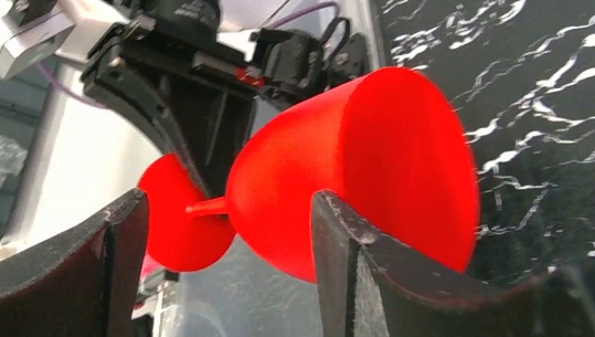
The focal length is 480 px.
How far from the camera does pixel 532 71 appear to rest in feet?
1.367

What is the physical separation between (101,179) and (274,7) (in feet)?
5.691

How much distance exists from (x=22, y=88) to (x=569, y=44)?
240.7cm

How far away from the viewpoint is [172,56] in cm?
27.8

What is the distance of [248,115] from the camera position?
0.319 m

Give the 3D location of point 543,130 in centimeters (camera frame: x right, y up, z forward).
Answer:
(19.3, 3.0, 39.4)

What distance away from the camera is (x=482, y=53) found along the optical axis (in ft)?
1.512

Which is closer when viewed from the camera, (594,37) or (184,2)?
(184,2)

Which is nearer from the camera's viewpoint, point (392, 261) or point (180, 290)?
point (392, 261)

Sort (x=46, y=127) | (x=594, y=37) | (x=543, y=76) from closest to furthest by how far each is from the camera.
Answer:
(x=594, y=37), (x=543, y=76), (x=46, y=127)

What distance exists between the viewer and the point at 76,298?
83 millimetres

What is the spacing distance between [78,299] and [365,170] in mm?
117

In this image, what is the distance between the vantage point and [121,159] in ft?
7.759

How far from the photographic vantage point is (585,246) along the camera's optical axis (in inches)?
13.68

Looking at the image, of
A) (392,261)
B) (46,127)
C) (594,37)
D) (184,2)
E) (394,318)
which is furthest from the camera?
(46,127)

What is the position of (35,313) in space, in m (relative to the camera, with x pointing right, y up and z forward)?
(-0.038, -0.021, 0.067)

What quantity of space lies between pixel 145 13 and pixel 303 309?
404 mm

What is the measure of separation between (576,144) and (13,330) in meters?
0.396

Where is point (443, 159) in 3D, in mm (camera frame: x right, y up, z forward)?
(59, 4, 203)

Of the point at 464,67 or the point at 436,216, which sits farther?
the point at 464,67

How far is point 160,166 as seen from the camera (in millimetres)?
286

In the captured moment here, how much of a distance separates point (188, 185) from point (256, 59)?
25.2 cm

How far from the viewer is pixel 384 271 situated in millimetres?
84
